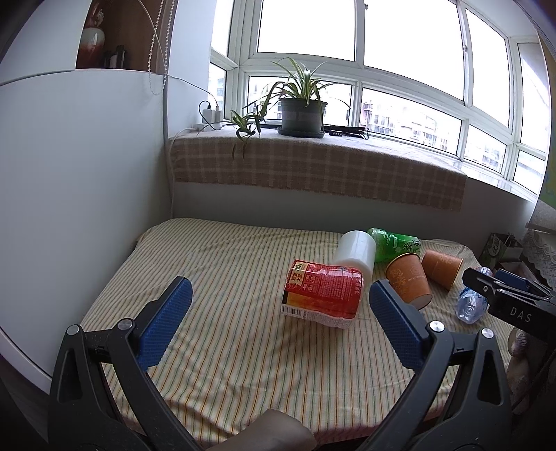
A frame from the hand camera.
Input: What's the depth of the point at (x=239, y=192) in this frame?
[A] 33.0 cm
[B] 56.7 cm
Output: B
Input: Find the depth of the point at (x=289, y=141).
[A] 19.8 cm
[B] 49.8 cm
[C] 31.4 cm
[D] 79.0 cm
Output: B
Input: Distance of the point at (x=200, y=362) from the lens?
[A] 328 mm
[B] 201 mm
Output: B
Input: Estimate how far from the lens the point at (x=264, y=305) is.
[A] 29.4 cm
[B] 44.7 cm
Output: A
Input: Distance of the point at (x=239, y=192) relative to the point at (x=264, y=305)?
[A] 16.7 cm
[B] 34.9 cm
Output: B
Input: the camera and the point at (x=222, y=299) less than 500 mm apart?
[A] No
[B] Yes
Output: B
